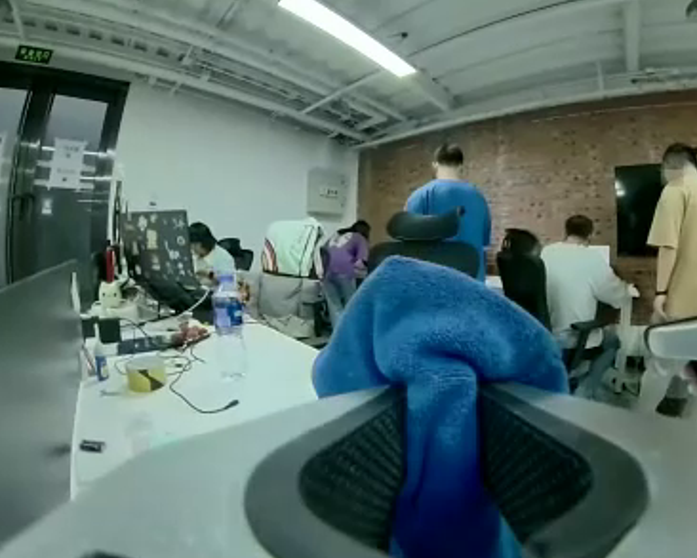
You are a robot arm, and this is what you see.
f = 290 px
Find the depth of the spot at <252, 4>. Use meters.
1.679 meters
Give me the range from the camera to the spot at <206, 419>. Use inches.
19.1 inches
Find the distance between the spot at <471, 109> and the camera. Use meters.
2.598 meters
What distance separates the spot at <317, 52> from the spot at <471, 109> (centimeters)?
171.0 centimeters
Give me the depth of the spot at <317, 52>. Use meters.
2.275 meters
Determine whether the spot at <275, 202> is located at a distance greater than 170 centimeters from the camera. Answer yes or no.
Yes
